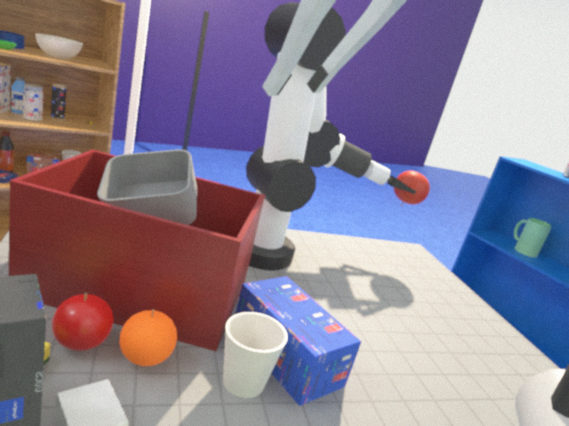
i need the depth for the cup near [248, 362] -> Around 51.0 centimetres.
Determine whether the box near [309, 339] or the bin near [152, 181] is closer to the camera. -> The box.
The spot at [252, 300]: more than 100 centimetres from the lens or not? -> No.
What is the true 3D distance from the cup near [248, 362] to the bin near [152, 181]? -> Around 33.6 centimetres.
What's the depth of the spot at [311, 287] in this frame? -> Around 83.3 centimetres.
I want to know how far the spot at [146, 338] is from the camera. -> Around 51.9 centimetres.
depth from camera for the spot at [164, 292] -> Around 58.2 centimetres.
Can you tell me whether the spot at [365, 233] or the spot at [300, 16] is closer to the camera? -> The spot at [300, 16].
